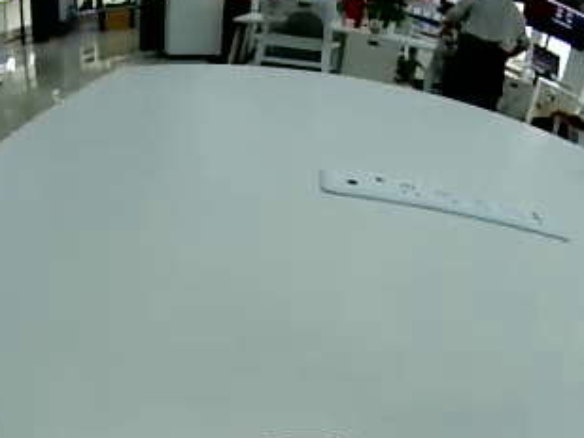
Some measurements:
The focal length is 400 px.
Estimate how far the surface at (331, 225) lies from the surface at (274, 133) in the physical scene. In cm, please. about 21.1cm
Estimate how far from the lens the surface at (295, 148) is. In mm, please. about 466mm
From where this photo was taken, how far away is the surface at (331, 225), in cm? about 33.3cm
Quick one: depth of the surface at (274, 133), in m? about 0.501m
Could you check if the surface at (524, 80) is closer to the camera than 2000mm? no
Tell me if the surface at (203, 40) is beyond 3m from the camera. yes
